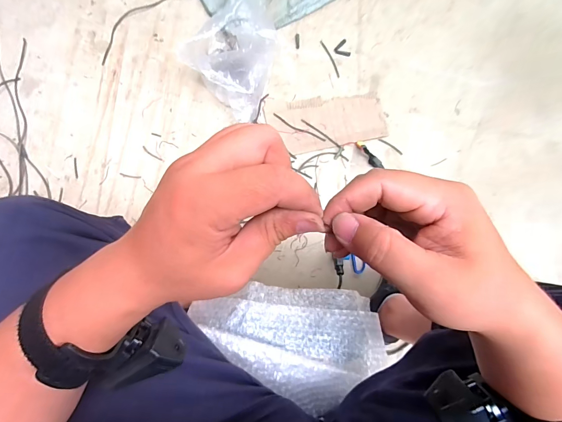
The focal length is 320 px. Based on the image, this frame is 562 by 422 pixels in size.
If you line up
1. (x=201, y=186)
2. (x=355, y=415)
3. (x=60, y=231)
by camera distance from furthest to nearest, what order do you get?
(x=355, y=415) → (x=60, y=231) → (x=201, y=186)

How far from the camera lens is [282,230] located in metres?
0.174

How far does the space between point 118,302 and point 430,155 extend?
33.03 inches

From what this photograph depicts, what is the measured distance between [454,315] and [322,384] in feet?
1.244

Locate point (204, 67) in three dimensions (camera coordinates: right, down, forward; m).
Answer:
(-0.155, -0.288, 0.628)

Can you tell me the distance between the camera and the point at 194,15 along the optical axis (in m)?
0.829

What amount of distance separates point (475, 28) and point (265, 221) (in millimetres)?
1037

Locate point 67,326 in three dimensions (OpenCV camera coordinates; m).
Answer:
(-0.126, 0.067, 0.177)

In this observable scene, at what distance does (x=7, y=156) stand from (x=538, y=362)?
1.005 meters

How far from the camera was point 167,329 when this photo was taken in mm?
233

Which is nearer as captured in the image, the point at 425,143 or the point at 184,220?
the point at 184,220

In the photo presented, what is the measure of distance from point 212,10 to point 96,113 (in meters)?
0.396

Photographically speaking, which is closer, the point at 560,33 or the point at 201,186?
the point at 201,186

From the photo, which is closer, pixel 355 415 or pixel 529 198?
pixel 355 415

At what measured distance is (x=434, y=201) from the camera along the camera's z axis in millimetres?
172

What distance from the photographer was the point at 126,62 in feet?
2.602

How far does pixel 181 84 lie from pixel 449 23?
748mm

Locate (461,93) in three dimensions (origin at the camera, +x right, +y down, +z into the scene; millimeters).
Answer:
(479, -315, 889)

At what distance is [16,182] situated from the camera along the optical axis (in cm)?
72.5

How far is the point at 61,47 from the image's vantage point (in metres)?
0.781

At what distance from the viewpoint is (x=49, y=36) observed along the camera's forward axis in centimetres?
78.9

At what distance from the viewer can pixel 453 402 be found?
221 millimetres

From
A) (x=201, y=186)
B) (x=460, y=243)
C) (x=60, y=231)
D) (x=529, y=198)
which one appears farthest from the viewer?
(x=529, y=198)
